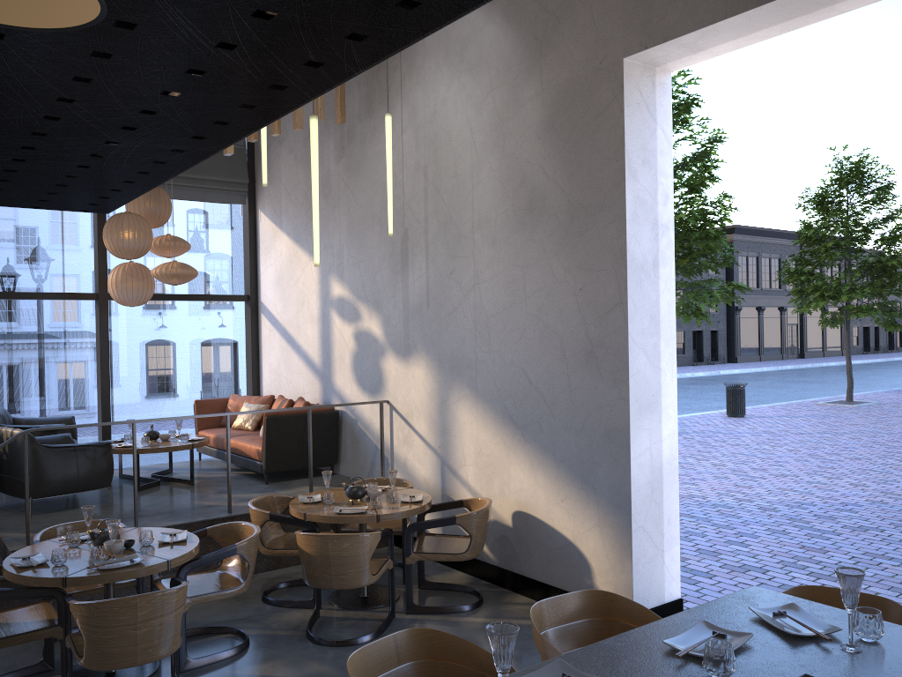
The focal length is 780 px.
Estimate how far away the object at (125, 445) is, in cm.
779.9
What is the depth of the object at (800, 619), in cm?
242.4
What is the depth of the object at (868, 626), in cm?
232.5
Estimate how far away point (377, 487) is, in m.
6.446
